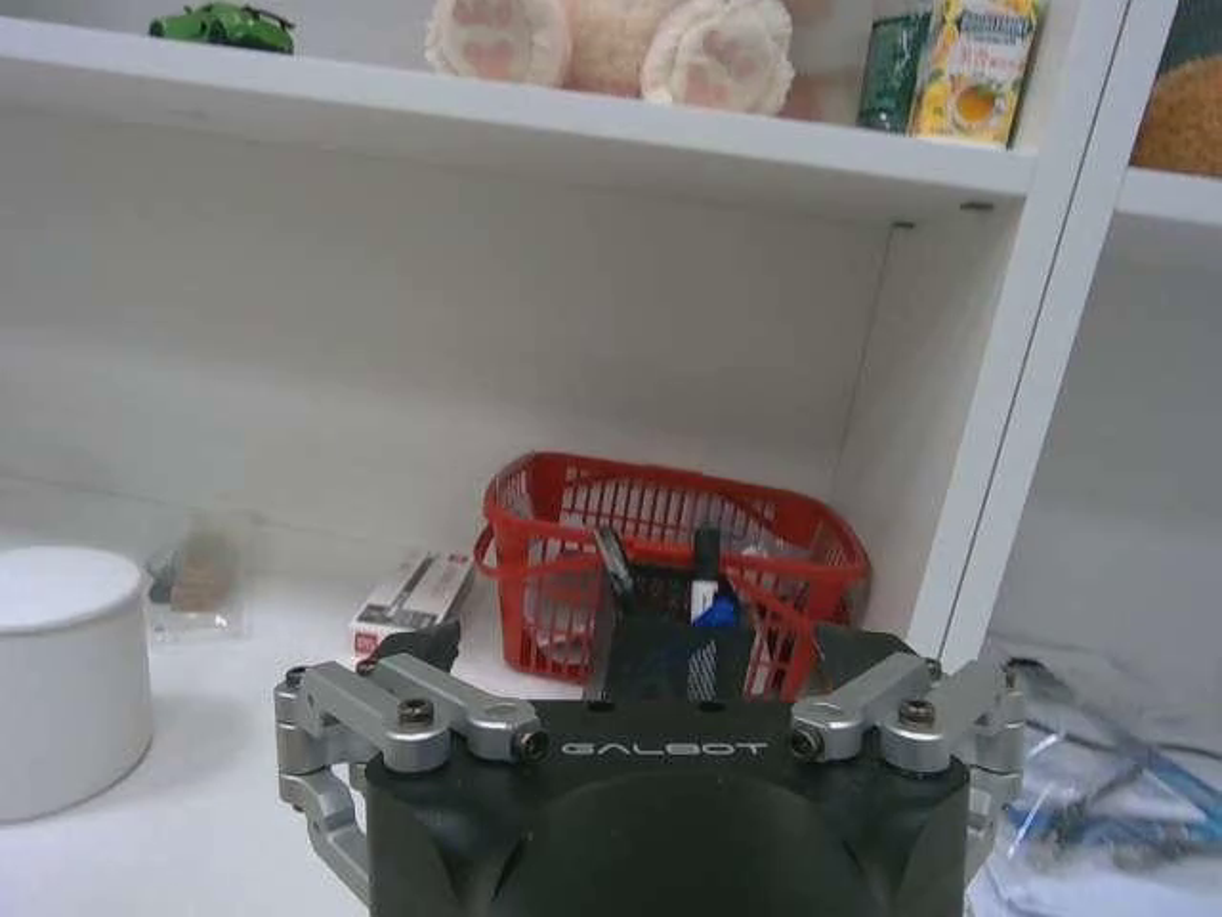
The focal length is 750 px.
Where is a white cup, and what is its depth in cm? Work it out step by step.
Position in the image: (71, 658)
Opposite edges: (76, 547), (76, 805)
Size in the image = 805 - 547 = 258 px
Physical size ≈ 12.0 cm
Distance = focal length · physical size / size in the image = 750 · 12.0 / 258 = 34.9 cm
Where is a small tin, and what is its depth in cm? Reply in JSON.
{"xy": [974, 67], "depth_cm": 34.3}
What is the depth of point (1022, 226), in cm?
33.0
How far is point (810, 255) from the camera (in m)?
0.571
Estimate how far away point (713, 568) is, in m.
0.425
